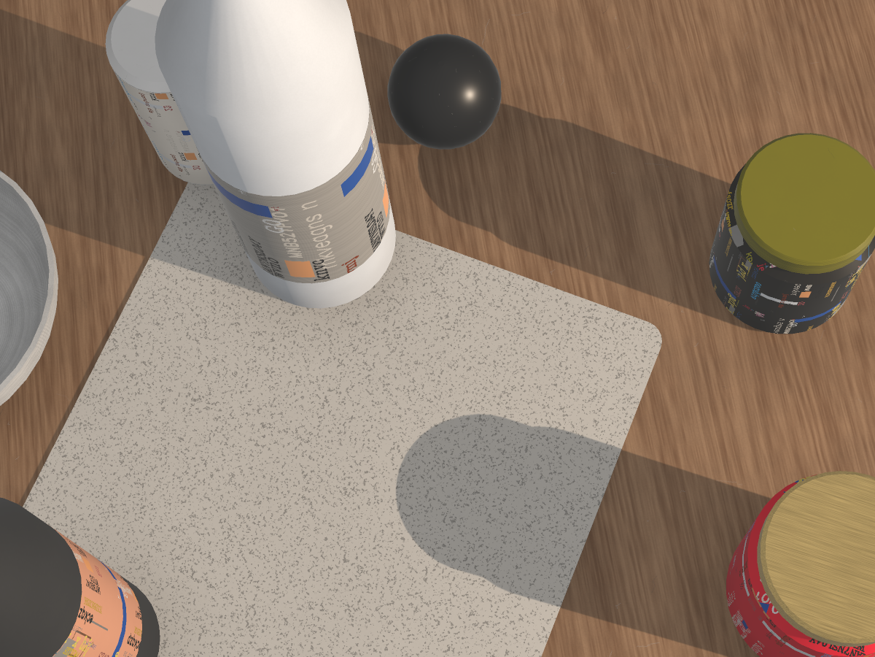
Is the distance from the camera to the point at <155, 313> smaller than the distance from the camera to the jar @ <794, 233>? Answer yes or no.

No

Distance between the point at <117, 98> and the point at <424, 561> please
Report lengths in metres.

0.347

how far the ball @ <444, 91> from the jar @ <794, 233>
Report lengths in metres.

0.213

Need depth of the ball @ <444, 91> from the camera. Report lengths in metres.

0.839

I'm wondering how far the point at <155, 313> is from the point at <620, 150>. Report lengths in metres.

0.291

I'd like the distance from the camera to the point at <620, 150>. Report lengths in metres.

0.890

